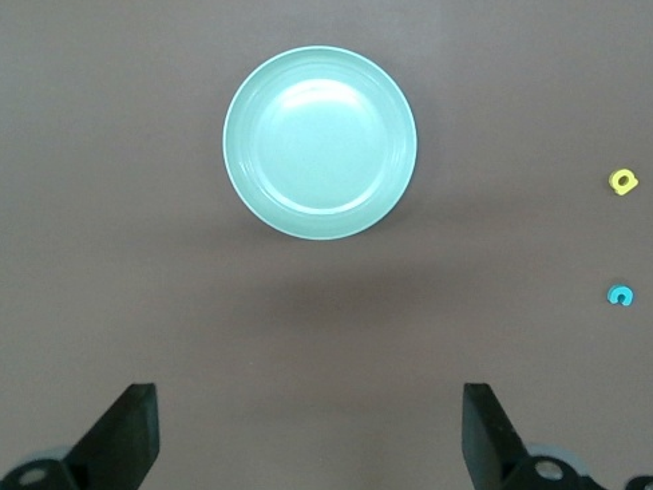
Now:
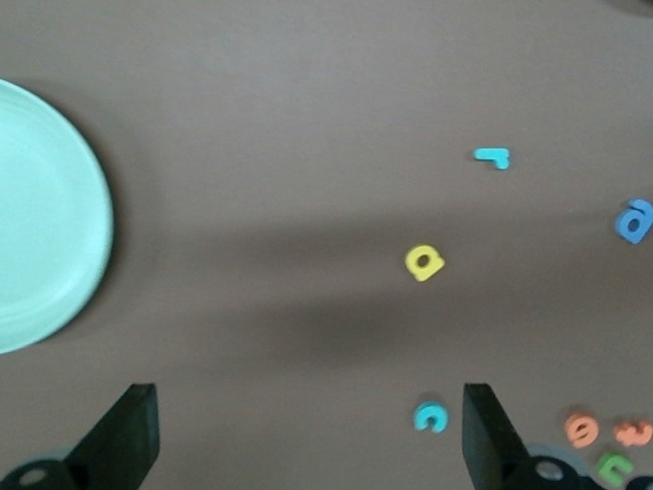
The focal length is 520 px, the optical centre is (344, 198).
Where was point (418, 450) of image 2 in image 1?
[609, 319]
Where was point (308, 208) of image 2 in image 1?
[542, 141]
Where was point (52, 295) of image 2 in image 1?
[368, 200]
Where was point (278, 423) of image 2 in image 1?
[511, 296]
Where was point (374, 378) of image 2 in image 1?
[580, 265]
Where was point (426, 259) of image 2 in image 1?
[625, 179]
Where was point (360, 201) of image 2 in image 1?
[580, 137]
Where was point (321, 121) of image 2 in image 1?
[556, 78]
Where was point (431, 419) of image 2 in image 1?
[621, 296]
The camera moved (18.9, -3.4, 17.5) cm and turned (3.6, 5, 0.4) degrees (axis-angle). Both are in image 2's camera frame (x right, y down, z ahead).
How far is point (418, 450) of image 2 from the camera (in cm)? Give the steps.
Match in image 1: (609, 319)
Lens distortion: small
Without the rotation = (609, 319) rotated by (-3.6, -5, -0.4) degrees = (559, 347)
Shift in x = 559 − 418 = 141 px
Pixels from centre = 559 − 344 = 215 px
Depth = (focal length × move right − pixels from centre × move ahead) / shift = (520 × 18.9 − 215 × 17.5) / 141 = (9828 − 3762.5) / 141 = 6065.5 / 141 = 43.0 cm
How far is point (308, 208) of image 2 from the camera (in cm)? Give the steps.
Match in image 1: (542, 141)
Lens distortion: small
Without the rotation = (542, 141) rotated by (-3.6, -5, -0.4) degrees = (490, 174)
Shift in x = 490 − 308 = 182 px
Pixels from centre = 490 − 344 = 146 px
Depth = (focal length × move right − pixels from centre × move ahead) / shift = (520 × 18.9 − 146 × 17.5) / 182 = (9828 − 2555) / 182 = 7273 / 182 = 40.0 cm
